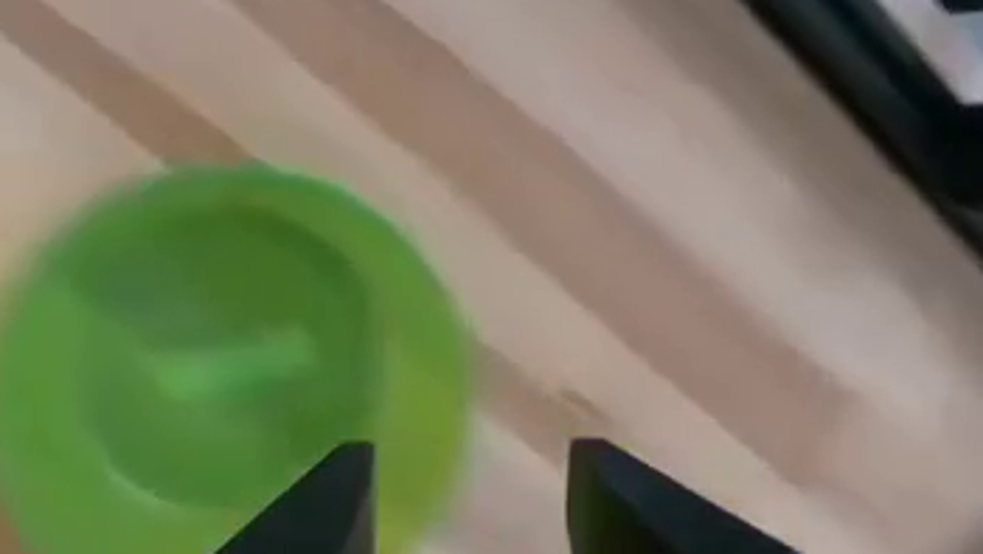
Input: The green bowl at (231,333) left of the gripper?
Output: yes
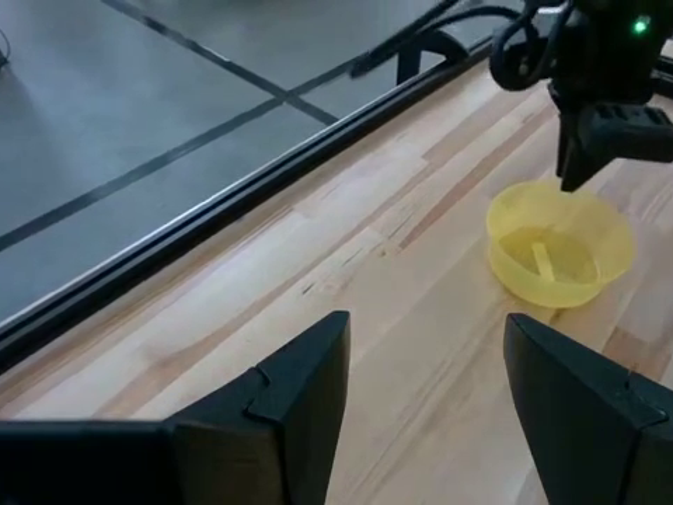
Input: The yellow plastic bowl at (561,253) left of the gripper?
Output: no
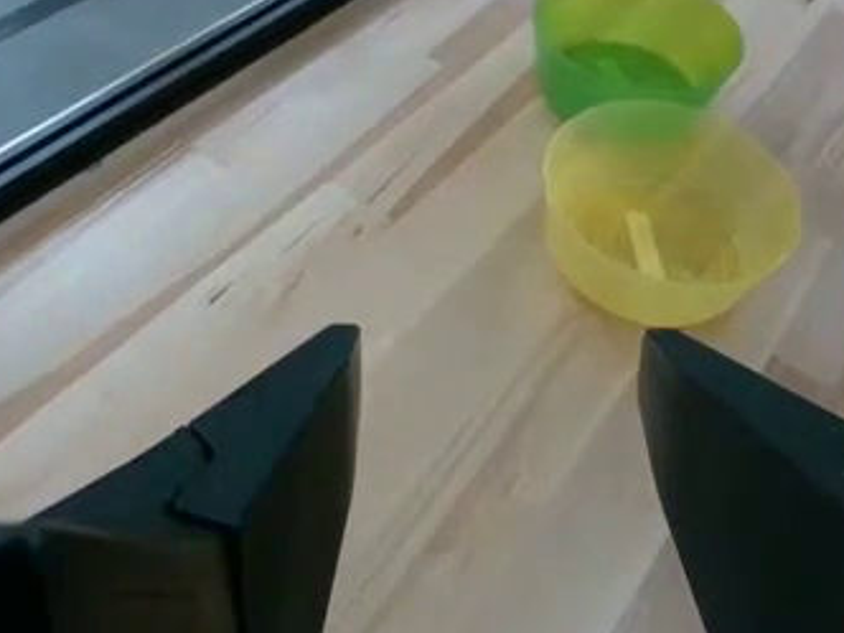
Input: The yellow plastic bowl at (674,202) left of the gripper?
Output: no
